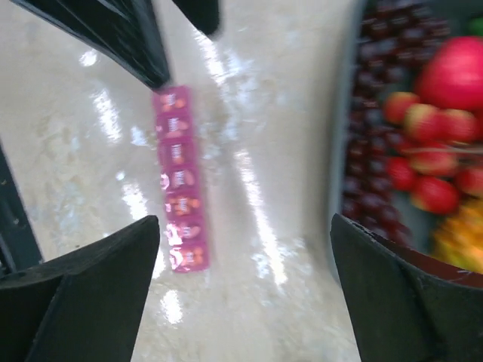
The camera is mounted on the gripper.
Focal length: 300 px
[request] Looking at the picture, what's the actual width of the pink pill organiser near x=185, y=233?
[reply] 3.9cm
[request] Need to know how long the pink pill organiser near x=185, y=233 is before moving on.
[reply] 19.8cm
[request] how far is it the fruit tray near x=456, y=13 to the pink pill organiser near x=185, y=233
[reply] 40.1cm
